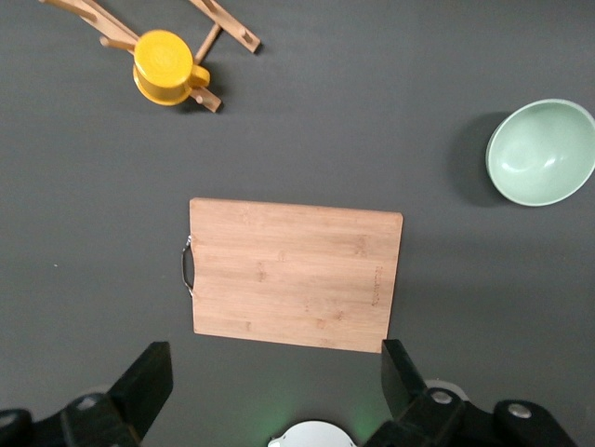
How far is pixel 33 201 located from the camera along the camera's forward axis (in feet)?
1.99

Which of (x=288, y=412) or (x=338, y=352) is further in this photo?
(x=288, y=412)

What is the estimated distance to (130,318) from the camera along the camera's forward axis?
64.6cm

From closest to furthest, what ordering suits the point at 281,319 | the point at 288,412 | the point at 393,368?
1. the point at 393,368
2. the point at 281,319
3. the point at 288,412

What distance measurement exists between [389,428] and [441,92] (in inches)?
20.10

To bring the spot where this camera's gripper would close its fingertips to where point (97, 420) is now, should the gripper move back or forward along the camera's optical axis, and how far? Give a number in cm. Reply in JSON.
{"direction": "back", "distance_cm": 6.8}

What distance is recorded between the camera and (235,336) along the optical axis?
2.037 ft

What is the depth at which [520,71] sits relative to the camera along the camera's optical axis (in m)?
0.49

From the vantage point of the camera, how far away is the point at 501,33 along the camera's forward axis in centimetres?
47.6

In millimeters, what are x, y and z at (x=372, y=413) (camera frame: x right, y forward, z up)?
(130, 646, -336)

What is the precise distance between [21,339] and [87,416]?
76.8 centimetres

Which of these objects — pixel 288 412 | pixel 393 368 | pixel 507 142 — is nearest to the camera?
pixel 393 368

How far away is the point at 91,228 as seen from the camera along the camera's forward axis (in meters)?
0.61

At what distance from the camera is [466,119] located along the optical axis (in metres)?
0.51

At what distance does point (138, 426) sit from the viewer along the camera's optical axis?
0.402 ft

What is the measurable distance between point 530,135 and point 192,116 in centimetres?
48.5

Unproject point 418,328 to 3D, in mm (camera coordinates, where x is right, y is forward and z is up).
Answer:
(196, 595, -167)

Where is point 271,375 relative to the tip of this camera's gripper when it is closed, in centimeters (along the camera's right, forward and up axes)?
(-4.2, 48.2, -20.4)

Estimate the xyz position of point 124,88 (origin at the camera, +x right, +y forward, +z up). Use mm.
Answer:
(-268, 545, 211)

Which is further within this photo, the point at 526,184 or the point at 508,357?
the point at 508,357

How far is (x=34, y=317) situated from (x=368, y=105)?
701 millimetres

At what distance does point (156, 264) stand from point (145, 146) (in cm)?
19.7

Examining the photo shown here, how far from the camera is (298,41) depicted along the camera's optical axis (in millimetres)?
504

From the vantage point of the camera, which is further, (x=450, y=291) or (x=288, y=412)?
(x=288, y=412)

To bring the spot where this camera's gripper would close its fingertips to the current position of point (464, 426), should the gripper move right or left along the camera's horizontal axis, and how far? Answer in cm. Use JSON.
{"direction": "right", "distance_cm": 5.6}

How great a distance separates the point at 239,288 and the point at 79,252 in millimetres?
290

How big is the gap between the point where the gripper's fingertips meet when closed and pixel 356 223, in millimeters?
401
